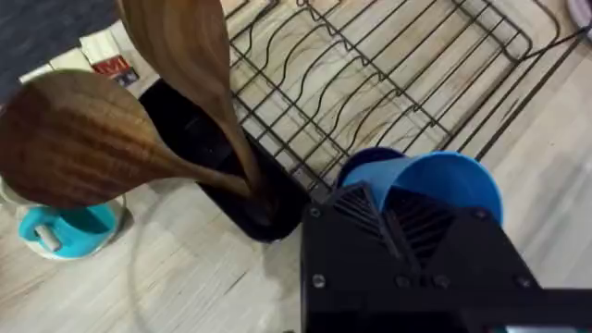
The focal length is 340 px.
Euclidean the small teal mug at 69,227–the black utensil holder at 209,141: 15.2 cm
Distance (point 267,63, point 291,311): 28.9 cm
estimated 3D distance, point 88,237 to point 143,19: 18.8 cm
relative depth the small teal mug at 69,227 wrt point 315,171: -12.7 cm
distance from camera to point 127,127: 19.1 cm
